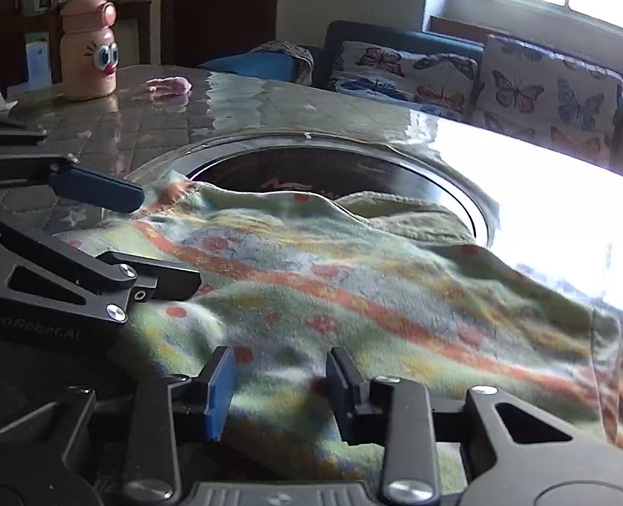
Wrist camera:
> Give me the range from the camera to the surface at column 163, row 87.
0.585 metres
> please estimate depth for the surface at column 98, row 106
0.526 metres
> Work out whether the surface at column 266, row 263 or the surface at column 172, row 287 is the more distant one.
The surface at column 266, row 263
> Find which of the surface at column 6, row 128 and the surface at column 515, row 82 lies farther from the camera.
The surface at column 515, row 82
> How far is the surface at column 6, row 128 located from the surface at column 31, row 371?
0.120 metres
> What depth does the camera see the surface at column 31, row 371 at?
0.167 metres
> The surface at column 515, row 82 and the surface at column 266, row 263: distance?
1.685 metres
